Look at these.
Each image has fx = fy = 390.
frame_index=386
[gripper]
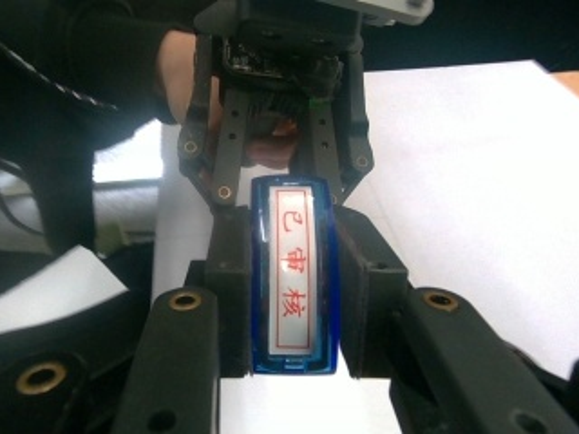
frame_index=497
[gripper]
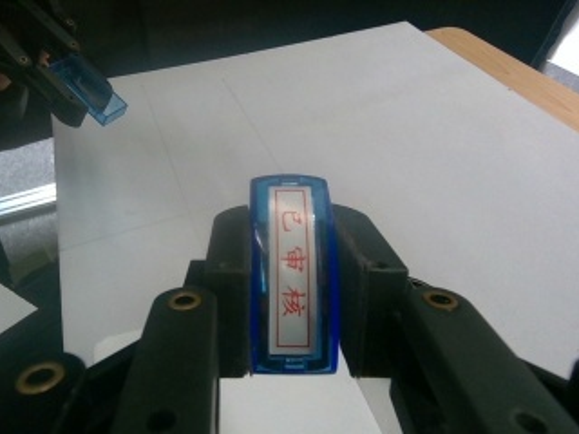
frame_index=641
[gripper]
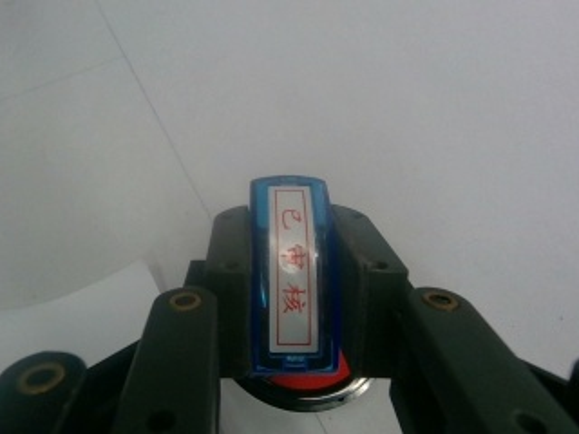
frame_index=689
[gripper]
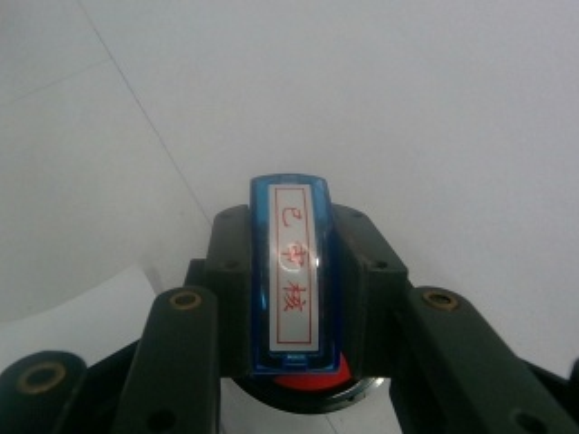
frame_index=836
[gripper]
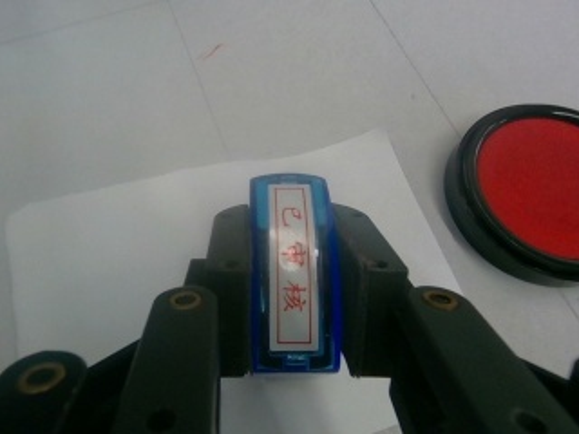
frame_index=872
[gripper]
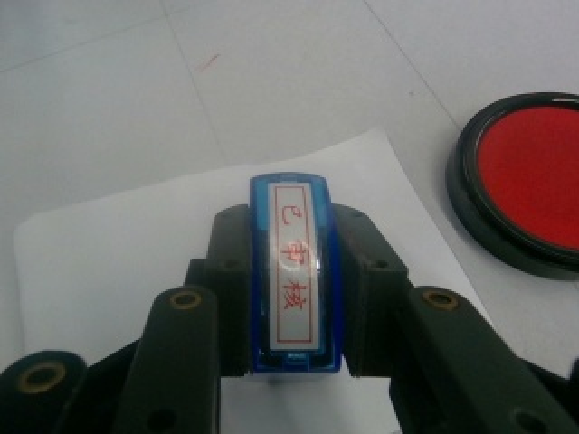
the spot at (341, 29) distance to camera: 0.187 meters
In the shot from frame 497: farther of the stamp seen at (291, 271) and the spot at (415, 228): the spot at (415, 228)
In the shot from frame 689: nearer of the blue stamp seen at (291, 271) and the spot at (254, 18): the blue stamp seen at (291, 271)
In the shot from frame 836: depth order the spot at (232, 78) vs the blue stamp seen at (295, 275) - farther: the spot at (232, 78)
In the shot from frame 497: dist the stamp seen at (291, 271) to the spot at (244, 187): 0.272 meters
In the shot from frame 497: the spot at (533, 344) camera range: 0.265 meters
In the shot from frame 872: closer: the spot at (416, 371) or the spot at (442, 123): the spot at (416, 371)
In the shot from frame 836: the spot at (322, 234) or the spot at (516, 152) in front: the spot at (322, 234)
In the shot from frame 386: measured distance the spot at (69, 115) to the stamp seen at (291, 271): 0.309 meters
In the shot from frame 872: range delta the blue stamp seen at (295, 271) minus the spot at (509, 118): -0.067 meters
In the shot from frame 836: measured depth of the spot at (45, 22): 0.177 meters
